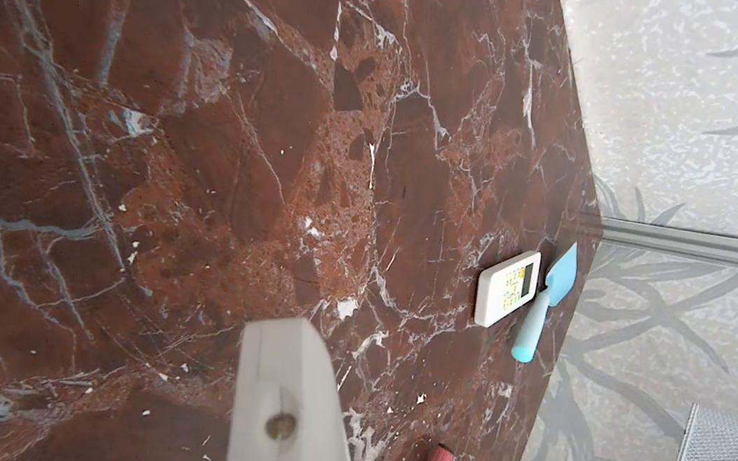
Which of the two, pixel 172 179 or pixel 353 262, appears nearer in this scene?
pixel 172 179

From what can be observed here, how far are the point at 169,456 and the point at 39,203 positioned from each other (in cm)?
13.1

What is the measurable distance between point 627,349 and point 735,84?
41.0 cm

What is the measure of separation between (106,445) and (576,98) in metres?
0.588

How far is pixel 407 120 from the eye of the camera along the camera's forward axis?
0.342 m

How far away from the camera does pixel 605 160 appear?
75.4cm

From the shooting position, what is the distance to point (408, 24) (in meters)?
0.327

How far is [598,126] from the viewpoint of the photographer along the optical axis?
2.285 ft

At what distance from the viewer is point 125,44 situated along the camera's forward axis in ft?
0.634

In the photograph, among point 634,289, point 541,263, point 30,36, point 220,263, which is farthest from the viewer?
point 634,289

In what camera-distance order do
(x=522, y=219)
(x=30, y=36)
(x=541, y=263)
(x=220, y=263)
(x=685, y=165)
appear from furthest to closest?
(x=685, y=165), (x=541, y=263), (x=522, y=219), (x=220, y=263), (x=30, y=36)

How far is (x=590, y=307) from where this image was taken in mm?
838

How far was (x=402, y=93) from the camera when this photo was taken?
13.15 inches

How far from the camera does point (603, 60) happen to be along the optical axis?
23.64 inches

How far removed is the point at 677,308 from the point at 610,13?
0.479 metres

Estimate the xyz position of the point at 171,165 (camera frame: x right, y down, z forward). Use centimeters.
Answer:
(-8.7, -2.6, 21.4)

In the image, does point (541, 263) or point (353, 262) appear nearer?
point (353, 262)

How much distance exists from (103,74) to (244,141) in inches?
2.67

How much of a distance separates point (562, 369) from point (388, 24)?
0.691 metres

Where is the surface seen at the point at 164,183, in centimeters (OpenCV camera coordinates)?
(-9.0, -1.8, 21.2)

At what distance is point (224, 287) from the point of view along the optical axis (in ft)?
0.798

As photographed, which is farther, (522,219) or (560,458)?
(560,458)

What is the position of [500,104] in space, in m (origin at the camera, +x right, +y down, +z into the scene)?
(0.120, -0.104, 0.447)
